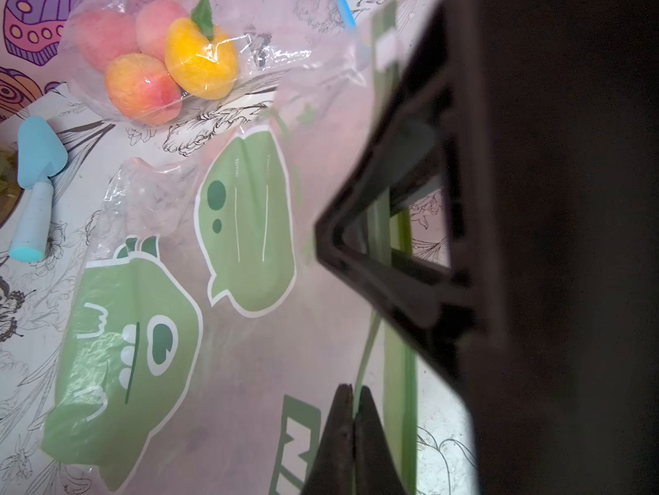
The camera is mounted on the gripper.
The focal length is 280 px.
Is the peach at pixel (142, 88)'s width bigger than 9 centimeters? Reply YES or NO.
NO.
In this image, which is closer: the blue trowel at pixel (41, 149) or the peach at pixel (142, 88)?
The peach.
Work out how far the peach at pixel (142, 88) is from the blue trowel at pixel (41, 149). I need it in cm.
18.7 centimeters.
